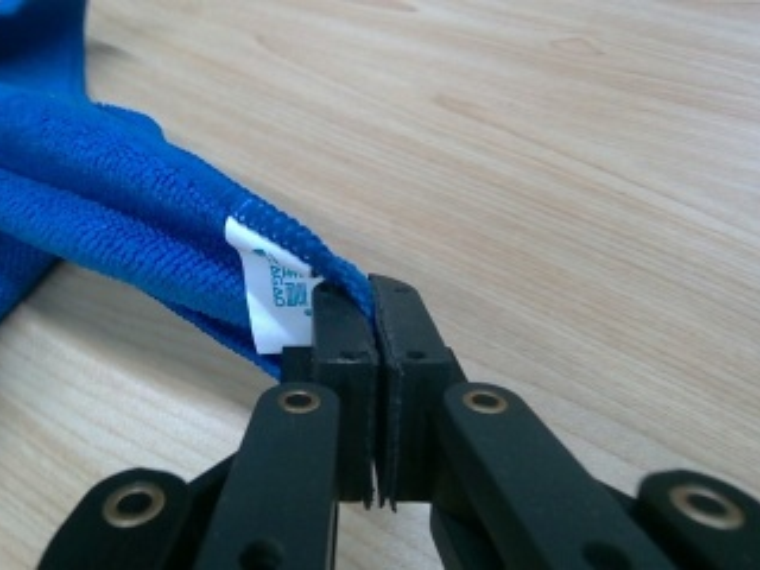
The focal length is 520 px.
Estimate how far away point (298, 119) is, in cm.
20.9
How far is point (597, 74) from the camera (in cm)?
20.9
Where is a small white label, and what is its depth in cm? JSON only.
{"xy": [279, 279], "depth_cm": 10.2}
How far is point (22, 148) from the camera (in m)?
0.132
